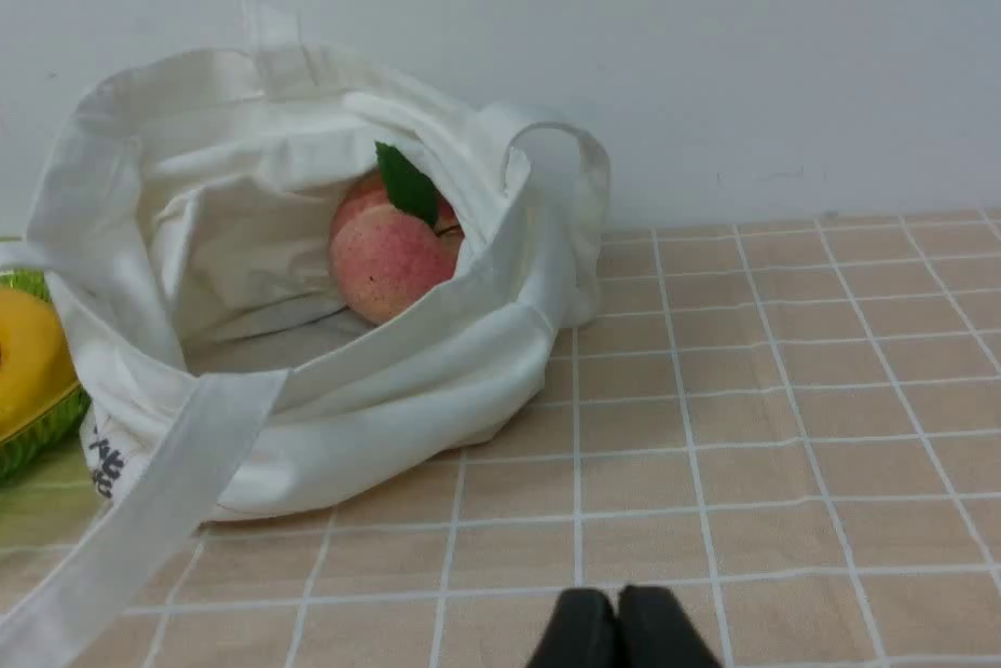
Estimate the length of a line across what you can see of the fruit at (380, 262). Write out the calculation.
True size ~ 7.3 cm
Edge pixels: (351, 309), (431, 185)
Size in the image = sqrt((431 - 351)**2 + (309 - 185)**2) = 148 px
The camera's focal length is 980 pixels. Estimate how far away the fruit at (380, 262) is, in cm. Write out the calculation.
Depth = focal length * true size / size in the image = 980 * 7.3 / 148 = 48.3 cm
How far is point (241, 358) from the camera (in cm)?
50.4
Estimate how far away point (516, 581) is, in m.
0.364
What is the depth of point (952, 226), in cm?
58.8
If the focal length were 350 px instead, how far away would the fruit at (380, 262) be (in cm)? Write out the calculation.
Depth = focal length * true size / size in the image = 350 * 7.3 / 148 = 17.3 cm
